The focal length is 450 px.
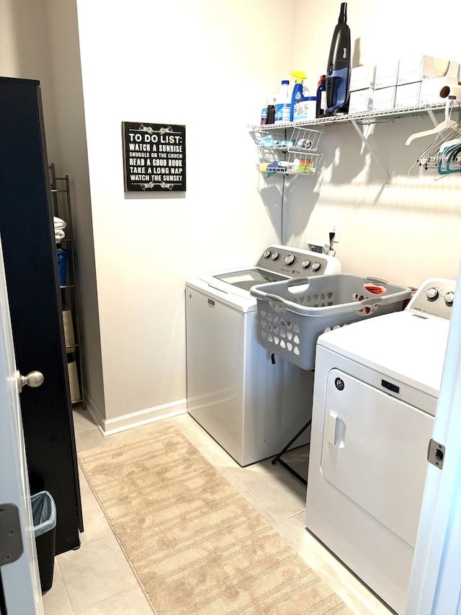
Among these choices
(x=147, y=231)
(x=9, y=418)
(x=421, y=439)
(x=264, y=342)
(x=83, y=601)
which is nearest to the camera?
(x=9, y=418)

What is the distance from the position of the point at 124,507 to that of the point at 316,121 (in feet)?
6.91

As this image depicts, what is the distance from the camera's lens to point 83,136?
91.5 inches

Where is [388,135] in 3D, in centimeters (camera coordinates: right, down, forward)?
(78, -85, 225)

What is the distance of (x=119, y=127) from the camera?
2.36m

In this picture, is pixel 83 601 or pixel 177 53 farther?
pixel 177 53

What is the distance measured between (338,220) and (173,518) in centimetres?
179

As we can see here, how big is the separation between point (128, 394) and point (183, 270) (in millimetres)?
821

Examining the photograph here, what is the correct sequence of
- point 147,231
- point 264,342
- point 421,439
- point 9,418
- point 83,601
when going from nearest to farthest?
point 9,418 → point 421,439 → point 83,601 → point 264,342 → point 147,231

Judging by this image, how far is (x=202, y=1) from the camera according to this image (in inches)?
96.0

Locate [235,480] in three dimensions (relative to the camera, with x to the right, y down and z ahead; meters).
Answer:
(0.02, 0.89, 2.34)

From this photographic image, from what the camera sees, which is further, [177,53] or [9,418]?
[177,53]

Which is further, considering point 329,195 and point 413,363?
point 329,195

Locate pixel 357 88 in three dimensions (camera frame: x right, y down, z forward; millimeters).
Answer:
(590, -1015, 2109)

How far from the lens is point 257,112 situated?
278 centimetres

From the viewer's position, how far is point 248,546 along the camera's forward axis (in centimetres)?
191

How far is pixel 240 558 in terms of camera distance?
6.08 feet

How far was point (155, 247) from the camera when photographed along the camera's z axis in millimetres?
2621

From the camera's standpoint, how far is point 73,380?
115 inches

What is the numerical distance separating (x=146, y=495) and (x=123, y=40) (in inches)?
89.1

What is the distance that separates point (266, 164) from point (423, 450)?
197 centimetres

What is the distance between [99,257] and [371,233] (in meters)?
1.47

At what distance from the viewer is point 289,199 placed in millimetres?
2990
